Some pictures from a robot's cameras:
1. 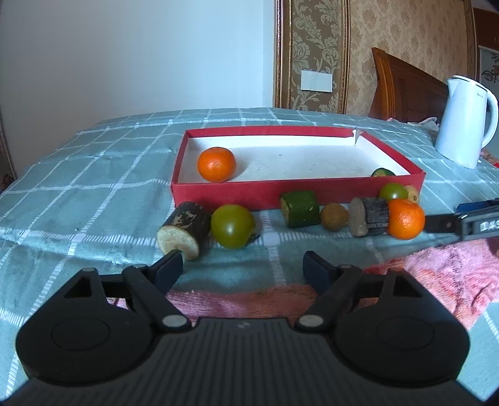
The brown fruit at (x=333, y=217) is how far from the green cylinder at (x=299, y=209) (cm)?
3.2
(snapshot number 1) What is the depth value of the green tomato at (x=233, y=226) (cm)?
16.6
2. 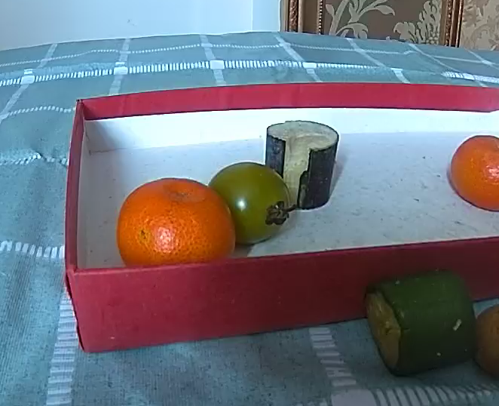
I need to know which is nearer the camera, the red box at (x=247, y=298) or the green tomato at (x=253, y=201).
red box
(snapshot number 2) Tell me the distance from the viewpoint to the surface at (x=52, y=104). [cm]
42.4
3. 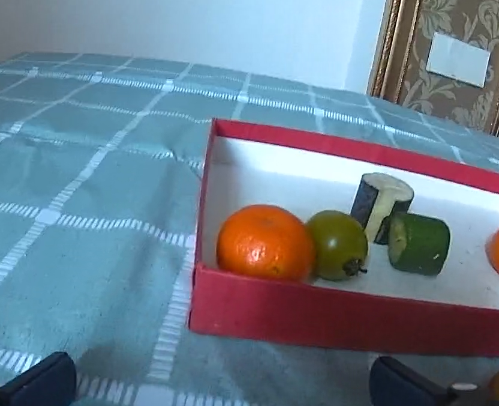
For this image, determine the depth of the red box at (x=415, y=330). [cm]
17.5
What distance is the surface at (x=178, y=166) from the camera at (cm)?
31.9
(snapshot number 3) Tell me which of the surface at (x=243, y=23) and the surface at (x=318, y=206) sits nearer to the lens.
surface at (x=318, y=206)
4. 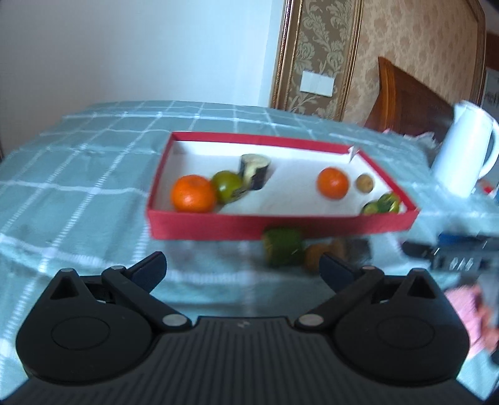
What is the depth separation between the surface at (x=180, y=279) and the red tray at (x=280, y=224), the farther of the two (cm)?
3.1
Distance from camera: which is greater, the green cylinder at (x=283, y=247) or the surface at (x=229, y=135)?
surface at (x=229, y=135)
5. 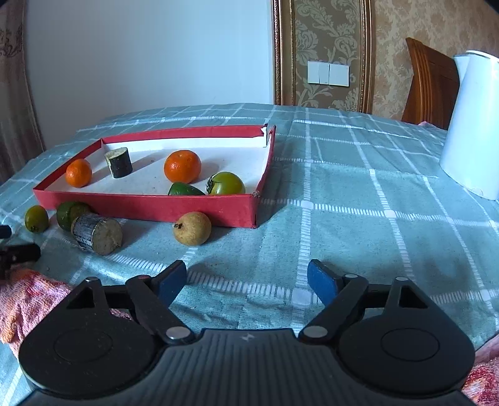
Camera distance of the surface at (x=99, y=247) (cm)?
16.5
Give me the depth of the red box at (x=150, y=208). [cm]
19.8
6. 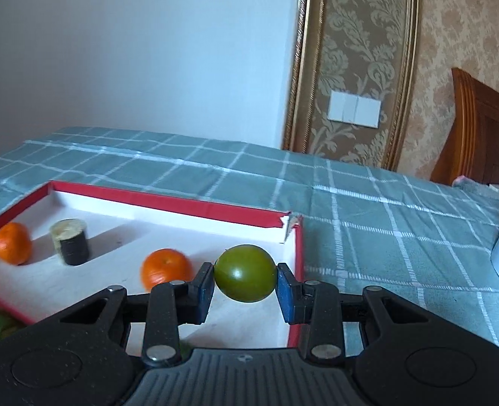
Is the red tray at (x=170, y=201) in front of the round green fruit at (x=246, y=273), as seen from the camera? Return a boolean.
False
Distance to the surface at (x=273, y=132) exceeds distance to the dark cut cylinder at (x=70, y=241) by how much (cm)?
68.0
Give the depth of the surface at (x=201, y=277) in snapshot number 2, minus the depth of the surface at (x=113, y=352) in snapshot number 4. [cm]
13.0
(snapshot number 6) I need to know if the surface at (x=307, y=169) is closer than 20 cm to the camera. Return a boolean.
False
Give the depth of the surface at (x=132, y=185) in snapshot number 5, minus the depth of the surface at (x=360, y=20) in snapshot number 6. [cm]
-38.5
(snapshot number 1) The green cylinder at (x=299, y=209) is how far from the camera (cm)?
19.0
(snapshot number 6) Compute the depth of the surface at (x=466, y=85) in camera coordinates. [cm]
73.5
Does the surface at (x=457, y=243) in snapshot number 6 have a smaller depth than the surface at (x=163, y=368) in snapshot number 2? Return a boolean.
False
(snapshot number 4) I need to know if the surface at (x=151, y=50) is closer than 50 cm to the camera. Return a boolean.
False
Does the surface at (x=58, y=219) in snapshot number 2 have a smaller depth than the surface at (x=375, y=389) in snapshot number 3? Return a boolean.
False
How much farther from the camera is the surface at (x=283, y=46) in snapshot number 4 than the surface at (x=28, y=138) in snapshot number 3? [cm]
40.3
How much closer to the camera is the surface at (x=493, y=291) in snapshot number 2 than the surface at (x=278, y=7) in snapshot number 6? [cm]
50.5
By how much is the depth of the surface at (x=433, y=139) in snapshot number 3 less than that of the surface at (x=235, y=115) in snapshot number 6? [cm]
31.7
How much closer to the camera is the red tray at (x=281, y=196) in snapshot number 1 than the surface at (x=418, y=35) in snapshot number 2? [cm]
81.6
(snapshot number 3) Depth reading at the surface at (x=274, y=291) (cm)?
16.3
